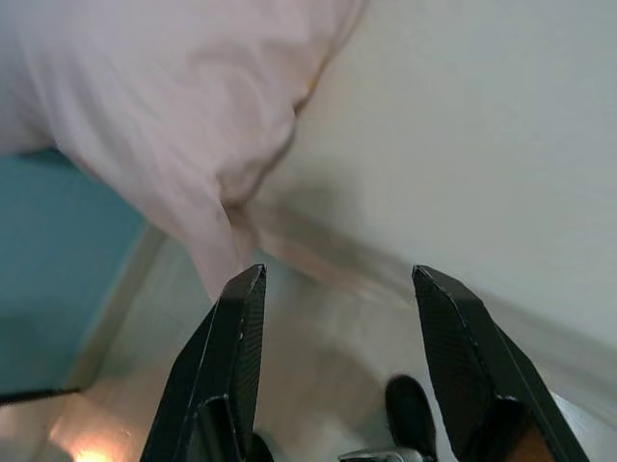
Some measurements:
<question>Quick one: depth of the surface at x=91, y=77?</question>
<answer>Depth: 22 cm.</answer>
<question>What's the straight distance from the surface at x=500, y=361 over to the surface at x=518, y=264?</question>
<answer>About 17 cm apart.</answer>
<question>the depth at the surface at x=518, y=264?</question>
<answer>That's 22 cm.</answer>
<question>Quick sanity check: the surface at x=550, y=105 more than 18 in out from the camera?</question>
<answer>No</answer>
